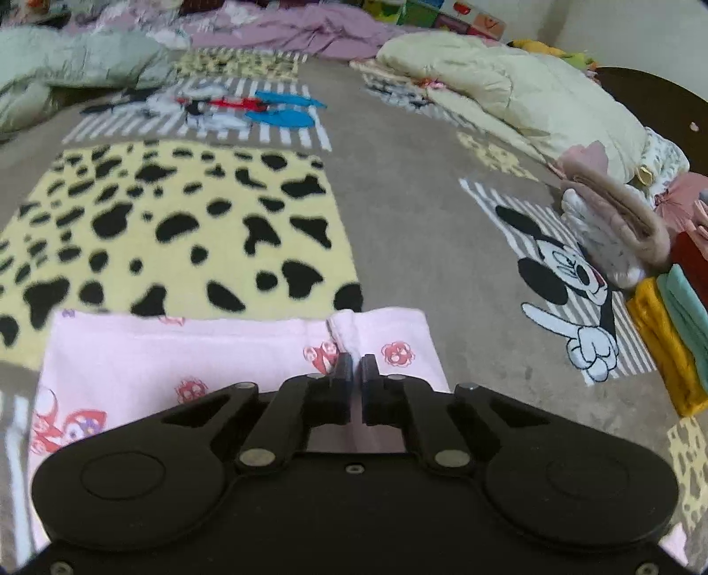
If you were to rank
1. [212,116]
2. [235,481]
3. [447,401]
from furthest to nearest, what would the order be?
[212,116] → [447,401] → [235,481]

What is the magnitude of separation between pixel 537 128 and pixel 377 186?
53.0 centimetres

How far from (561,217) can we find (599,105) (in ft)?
1.741

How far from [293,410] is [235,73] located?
2.145 feet

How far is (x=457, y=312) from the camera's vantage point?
0.226 metres

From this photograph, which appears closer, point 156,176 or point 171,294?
point 171,294

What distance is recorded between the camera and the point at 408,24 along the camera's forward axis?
1.103 meters

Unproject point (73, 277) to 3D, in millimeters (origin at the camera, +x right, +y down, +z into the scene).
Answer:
(-178, -5, 151)

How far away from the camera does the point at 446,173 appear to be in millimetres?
391

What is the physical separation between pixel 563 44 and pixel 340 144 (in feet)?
5.465

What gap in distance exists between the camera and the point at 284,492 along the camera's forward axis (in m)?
0.053

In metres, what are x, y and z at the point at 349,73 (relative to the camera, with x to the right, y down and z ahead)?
(-0.015, -0.534, 0.711)

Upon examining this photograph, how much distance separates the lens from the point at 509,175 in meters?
0.470

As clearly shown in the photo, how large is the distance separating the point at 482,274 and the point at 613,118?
806 mm

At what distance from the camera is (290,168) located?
297mm

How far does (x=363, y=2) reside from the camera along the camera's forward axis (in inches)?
39.26

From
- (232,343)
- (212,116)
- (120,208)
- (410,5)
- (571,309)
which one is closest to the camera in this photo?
(232,343)

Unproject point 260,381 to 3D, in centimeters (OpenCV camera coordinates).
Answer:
(-4.5, 4.6, 14.9)

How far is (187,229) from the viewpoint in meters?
0.205

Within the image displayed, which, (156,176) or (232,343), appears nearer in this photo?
(232,343)

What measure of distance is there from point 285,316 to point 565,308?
0.259m

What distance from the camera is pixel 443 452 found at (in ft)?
0.206

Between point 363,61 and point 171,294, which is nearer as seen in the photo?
point 171,294
